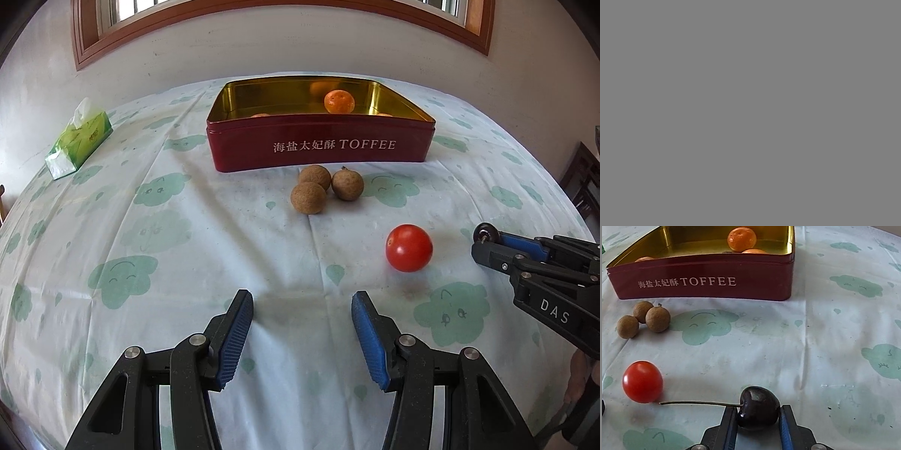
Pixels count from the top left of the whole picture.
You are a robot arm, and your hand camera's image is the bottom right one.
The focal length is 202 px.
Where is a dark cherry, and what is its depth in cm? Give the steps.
Position in the image: (759, 406)
Opposite edges: (757, 427), (761, 387)
Size in pixels = √((761 - 757)² + (427 - 387)²) = 40 px
True size ≈ 2.4 cm
Depth = focal length × true size / size in pixels = 202 × 2.4 / 40 = 12.1 cm
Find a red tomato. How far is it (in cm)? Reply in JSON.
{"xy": [642, 382], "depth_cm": 11.9}
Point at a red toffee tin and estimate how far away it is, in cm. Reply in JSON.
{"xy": [706, 281], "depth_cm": 19.1}
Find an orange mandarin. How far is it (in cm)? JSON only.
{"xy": [742, 239], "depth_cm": 25.2}
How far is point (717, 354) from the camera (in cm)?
16.0
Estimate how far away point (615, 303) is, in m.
0.218
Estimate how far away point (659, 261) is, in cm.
17.3
